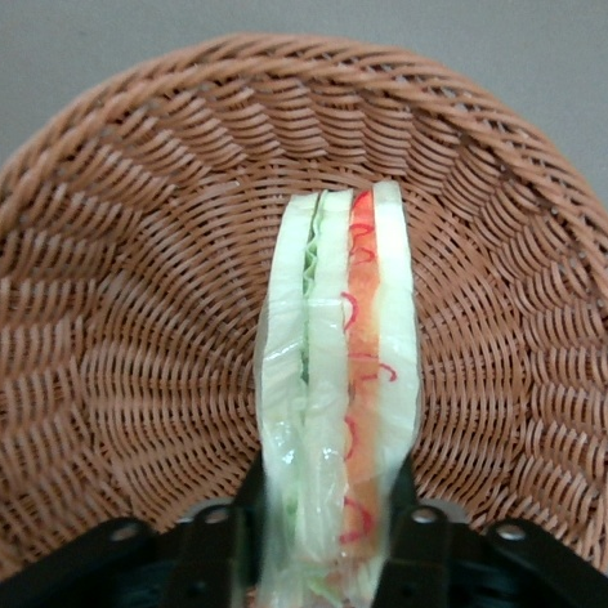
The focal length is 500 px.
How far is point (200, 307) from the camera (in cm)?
23.7
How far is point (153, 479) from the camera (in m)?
0.248
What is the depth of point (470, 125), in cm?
18.4
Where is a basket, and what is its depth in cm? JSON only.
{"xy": [111, 322], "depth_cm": 23.9}
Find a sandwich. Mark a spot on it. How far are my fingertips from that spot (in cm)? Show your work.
Where the fingertips would meet: at (336, 476), depth ≈ 16.3 cm
Sandwich: at (340, 375), depth ≈ 14.4 cm
Forward = object depth − fingertip depth = 14.4 − 16.3 = -1.9 cm
Right of the fingertips ≈ 0.3 cm
Down from the fingertips ≈ -3.5 cm
Distance = √(forward² + right² + down²) = √((-1.9)² + 0.3² + (-3.5)²) = 4.0 cm
